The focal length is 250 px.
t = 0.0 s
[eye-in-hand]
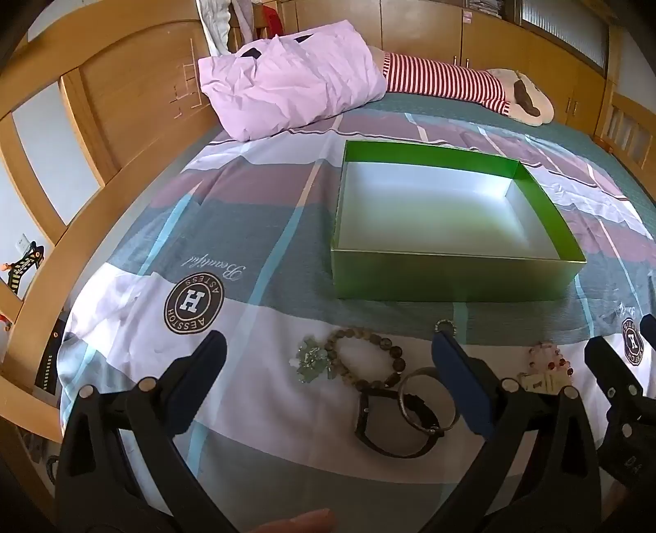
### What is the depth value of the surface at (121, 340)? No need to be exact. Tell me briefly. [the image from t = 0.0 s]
Close to 21 cm.

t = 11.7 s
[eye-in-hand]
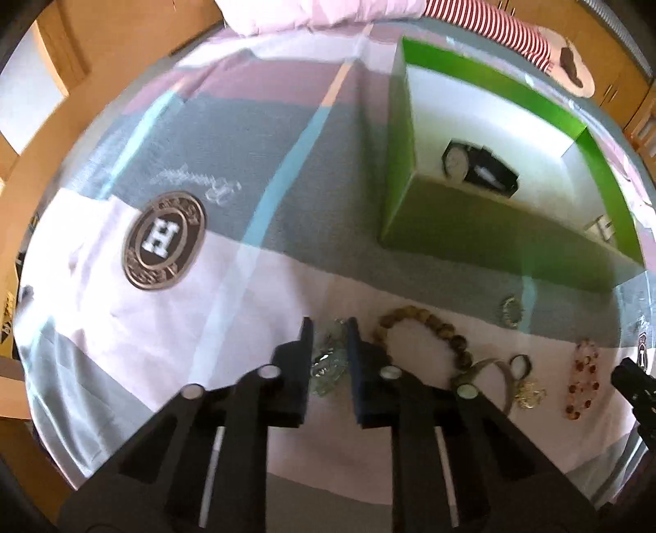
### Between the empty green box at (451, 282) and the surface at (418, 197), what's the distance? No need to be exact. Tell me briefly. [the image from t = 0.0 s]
Estimated: 17 cm.

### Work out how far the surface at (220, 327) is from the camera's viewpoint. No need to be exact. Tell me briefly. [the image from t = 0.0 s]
It's about 23 cm away.

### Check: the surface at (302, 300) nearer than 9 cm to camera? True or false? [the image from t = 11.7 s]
False

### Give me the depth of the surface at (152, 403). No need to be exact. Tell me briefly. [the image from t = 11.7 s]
That's 11 cm.

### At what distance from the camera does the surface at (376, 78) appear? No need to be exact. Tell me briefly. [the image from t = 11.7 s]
It's roughly 23 cm from the lens.

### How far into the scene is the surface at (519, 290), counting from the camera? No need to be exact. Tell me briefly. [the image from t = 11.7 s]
Roughly 14 cm from the viewpoint.

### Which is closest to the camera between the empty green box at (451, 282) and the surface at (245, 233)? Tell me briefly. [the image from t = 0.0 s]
Going with the empty green box at (451, 282).

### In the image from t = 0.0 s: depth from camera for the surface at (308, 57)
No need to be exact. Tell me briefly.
I'd estimate 50 cm.

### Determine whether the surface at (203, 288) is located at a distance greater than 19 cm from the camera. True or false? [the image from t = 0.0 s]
True

